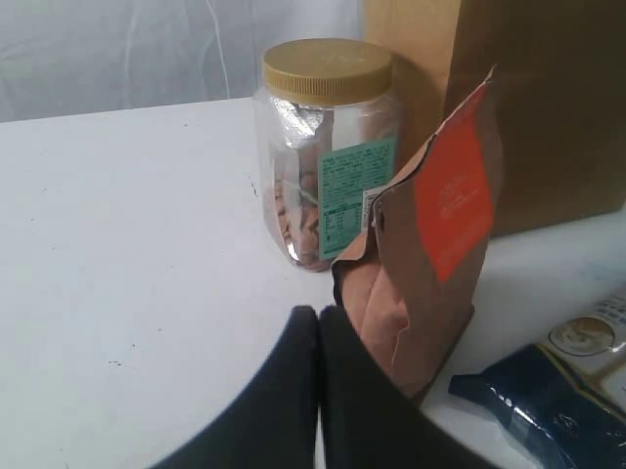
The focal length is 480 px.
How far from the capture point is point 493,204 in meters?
0.278

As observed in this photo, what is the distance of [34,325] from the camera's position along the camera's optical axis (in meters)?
0.350

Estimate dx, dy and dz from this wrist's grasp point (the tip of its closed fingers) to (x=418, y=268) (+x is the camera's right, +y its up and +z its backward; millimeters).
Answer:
(49, 6, -107)

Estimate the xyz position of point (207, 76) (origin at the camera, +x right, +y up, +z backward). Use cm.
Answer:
(-16.4, 21.6, -76.5)

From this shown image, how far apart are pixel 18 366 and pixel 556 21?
0.415 meters

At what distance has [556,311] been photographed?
0.356 m

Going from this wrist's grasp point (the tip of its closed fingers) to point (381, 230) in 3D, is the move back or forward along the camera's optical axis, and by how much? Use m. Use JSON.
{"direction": "forward", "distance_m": 0.085}

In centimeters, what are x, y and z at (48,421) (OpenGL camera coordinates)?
(-15.5, -12.3, -28.6)

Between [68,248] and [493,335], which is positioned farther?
[68,248]

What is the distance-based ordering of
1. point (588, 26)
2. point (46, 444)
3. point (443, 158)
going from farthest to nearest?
point (588, 26) → point (46, 444) → point (443, 158)

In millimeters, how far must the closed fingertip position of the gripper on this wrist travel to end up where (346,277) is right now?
117

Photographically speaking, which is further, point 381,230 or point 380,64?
point 380,64

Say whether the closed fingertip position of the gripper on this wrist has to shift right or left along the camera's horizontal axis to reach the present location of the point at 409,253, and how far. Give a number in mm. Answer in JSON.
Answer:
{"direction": "right", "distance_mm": 43}

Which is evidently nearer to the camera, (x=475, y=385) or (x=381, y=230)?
(x=381, y=230)

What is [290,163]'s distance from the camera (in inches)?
13.95

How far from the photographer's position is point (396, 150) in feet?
1.135

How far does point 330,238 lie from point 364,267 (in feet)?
0.478

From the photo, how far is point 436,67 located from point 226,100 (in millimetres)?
443

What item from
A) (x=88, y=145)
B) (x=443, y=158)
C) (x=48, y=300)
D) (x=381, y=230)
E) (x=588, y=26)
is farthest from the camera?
(x=88, y=145)

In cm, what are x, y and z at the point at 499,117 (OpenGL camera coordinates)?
(13.2, 6.7, -34.0)

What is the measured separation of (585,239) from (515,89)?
0.576 feet

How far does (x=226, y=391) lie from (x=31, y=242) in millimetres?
251

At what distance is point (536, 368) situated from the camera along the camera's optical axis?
279 millimetres

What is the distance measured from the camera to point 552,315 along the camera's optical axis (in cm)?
35.2

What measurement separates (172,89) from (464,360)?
0.622 meters

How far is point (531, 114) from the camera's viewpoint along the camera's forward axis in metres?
0.348

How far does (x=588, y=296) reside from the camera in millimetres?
368
